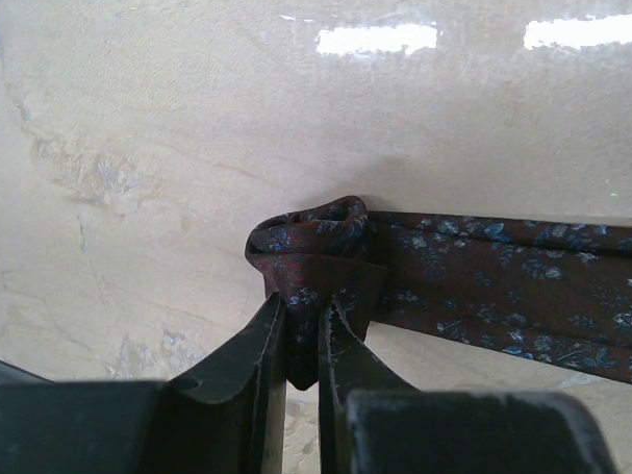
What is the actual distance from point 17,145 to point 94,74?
3.51 inches

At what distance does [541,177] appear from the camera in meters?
0.141

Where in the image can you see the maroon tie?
[487,269]

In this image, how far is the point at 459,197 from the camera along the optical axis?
155 mm

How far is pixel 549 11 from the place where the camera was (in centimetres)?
12.6

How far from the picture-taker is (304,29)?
0.529 ft

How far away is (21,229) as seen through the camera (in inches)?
11.24

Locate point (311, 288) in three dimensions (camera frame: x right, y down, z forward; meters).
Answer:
(-0.001, 0.016, 0.124)

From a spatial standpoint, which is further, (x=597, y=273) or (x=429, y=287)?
(x=429, y=287)

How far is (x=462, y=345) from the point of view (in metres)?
0.172

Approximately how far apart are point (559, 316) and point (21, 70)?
0.301 meters

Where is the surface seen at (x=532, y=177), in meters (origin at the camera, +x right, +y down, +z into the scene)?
(0.077, -0.021, 0.142)

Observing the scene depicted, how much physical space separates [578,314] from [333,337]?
0.309ft

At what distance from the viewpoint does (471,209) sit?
154 millimetres

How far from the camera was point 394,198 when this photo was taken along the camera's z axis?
0.166m

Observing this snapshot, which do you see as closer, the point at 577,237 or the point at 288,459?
the point at 577,237

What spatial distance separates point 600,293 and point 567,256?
16 mm

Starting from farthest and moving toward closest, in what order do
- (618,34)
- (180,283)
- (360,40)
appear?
(180,283)
(360,40)
(618,34)
